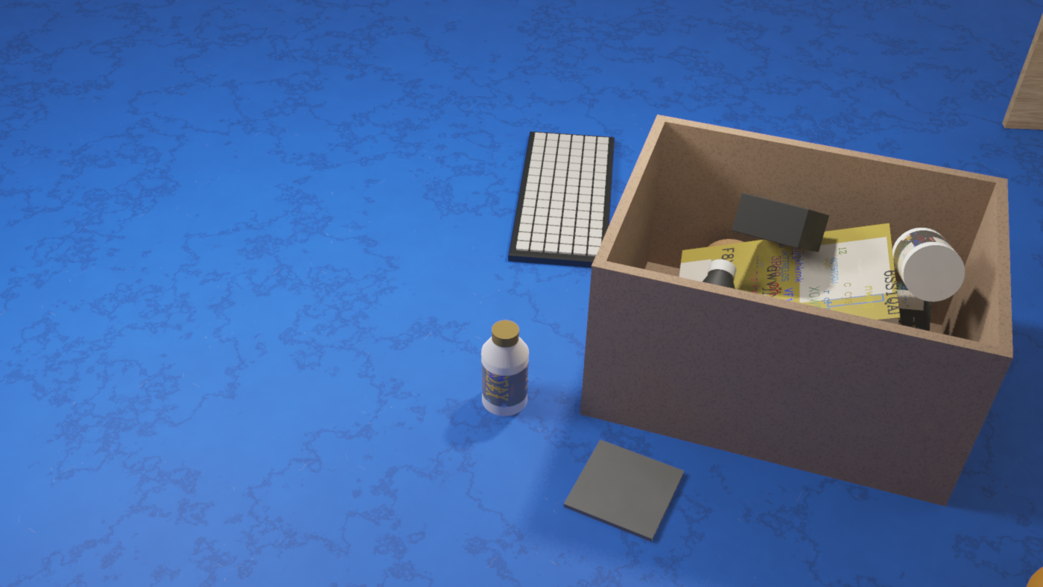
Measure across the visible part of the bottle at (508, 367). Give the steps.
Real span ≈ 5.1 cm
Edges: (481, 367), (527, 367)
Span in pixels = 527 - 481 = 46 px
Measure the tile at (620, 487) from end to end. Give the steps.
Real span ≈ 9.7 cm
Edges: (582, 472), (668, 506)
Span in pixels = √((668 - 582)² + (506 - 472)²) = 92 px
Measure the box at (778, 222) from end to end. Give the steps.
Real span ≈ 10.4 cm
Edges: (736, 211), (823, 234)
Span in pixels = √((823 - 736)² + (234 - 211)²) = 90 px
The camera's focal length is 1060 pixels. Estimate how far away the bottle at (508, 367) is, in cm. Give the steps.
Distance from the camera = focal length × real span / span in pixels = 1060 × 5.1 / 46 = 117.5 cm
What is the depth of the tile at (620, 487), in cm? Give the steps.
Distance from the camera = focal length × real span / span in pixels = 1060 × 9.7 / 92 = 111.8 cm
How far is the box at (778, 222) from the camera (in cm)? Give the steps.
Distance from the camera = focal length × real span / span in pixels = 1060 × 10.4 / 90 = 122.5 cm
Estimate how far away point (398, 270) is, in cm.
139.5
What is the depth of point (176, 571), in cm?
104.5
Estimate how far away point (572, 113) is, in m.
1.69
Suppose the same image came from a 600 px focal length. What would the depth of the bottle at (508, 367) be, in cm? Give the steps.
Distance from the camera = focal length × real span / span in pixels = 600 × 5.1 / 46 = 66.5 cm
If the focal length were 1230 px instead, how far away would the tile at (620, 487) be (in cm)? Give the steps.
Distance from the camera = focal length × real span / span in pixels = 1230 × 9.7 / 92 = 129.7 cm
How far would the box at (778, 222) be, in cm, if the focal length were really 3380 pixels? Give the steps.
Distance from the camera = focal length × real span / span in pixels = 3380 × 10.4 / 90 = 390.6 cm
